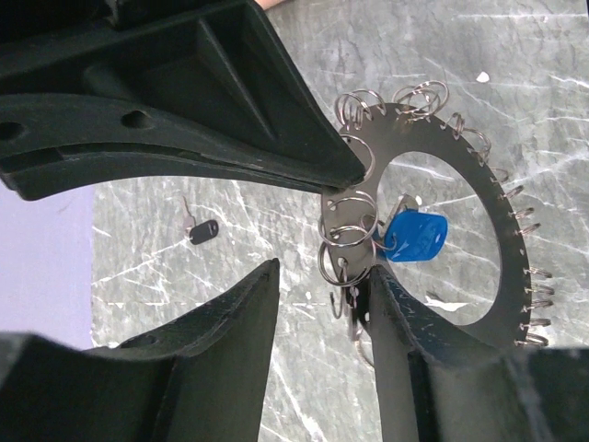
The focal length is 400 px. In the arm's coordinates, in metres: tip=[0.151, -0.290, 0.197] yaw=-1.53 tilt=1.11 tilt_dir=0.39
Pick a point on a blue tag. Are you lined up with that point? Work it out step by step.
Blue tag: at (415, 235)
Where the gripper would land, going straight down: (333, 270)
Gap right in the picture: about 0.020 m
Gap up in the picture: about 0.015 m
Picture right, in the arm's axes = (cos(yaw), sin(yaw)) = (cos(-1.53), sin(-1.53)) = (0.041, -0.999)
Picture up, in the arm's axes = (-sin(yaw), cos(yaw)) = (0.999, 0.041)
Move = gap right * picture right + gap up * picture up = 0.020 * (0.041, -0.999) + 0.015 * (0.999, 0.041) = (0.016, -0.019) m
New position = tip + move = (0.151, -0.290) + (0.016, -0.019) = (0.167, -0.309) m
Length of the move = sqrt(0.016^2 + (-0.019)^2) = 0.025 m
Lined up (within 0.02 m)? 0.025 >= 0.02, so no
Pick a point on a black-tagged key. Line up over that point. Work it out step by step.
Black-tagged key: at (204, 230)
Where the gripper would land, going straight down: (333, 270)
Gap right in the picture: about -0.317 m
Gap up in the picture: about 0.044 m
Picture right, in the arm's axes = (cos(yaw), sin(yaw)) = (cos(-1.53), sin(-1.53)) = (0.041, -0.999)
Picture up, in the arm's axes = (-sin(yaw), cos(yaw)) = (0.999, 0.041)
Move = gap right * picture right + gap up * picture up = -0.317 * (0.041, -0.999) + 0.044 * (0.999, 0.041) = (0.031, 0.318) m
New position = tip + move = (0.151, -0.290) + (0.031, 0.318) = (0.182, 0.028) m
Length of the move = sqrt(0.031^2 + 0.318^2) = 0.320 m
Lined up before moving (within 0.02 m)? 0.320 >= 0.02, so no
